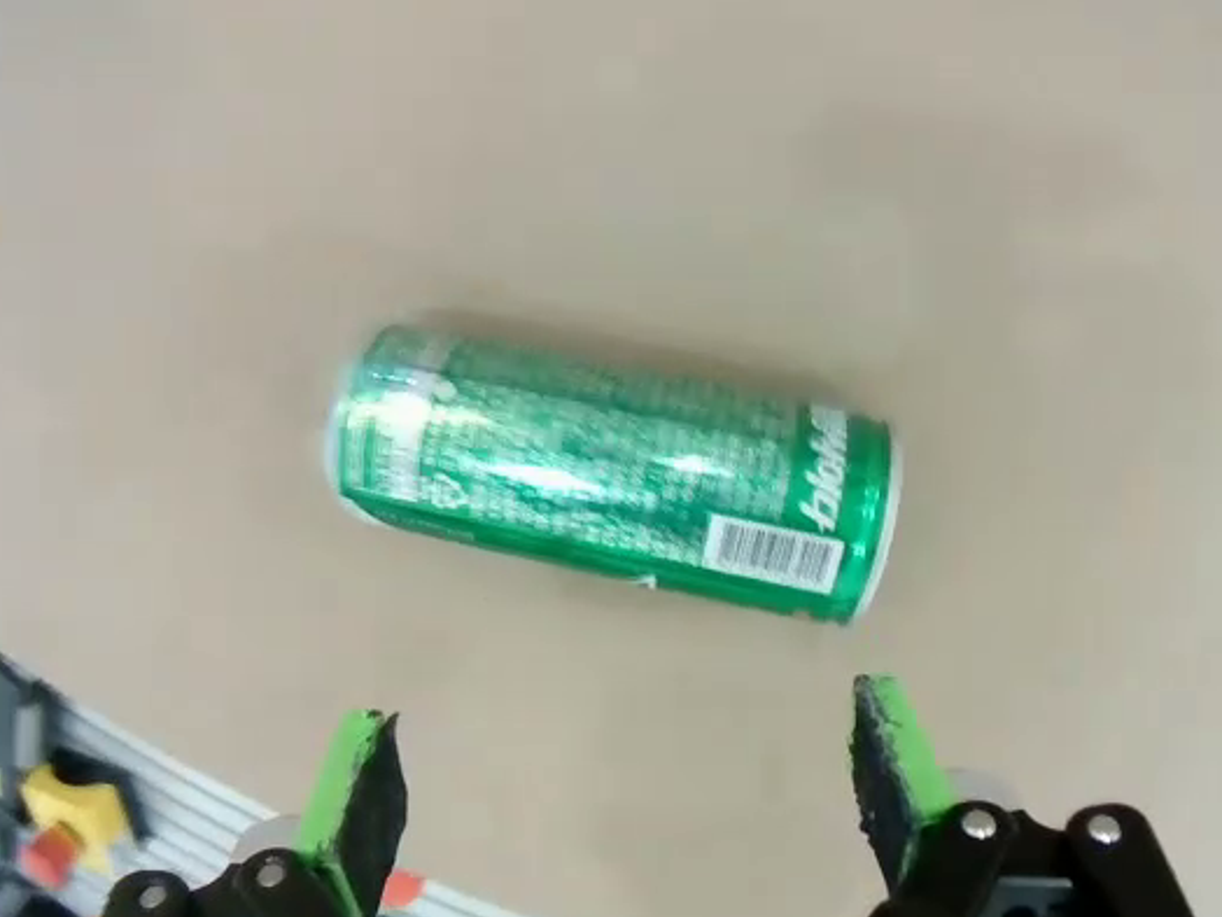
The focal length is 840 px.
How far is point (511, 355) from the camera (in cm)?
19.6
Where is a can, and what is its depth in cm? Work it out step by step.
Position in the image: (616, 474)
Endpoints: (334, 407), (891, 524)
Size in pixels = √((891 - 334)² + (524 - 407)²) = 569 px
Real size ≈ 13.1 cm
Depth = focal length · real size / size in pixels = 840 · 13.1 / 569 = 19.3 cm
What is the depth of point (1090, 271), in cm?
19.4
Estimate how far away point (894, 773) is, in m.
0.114
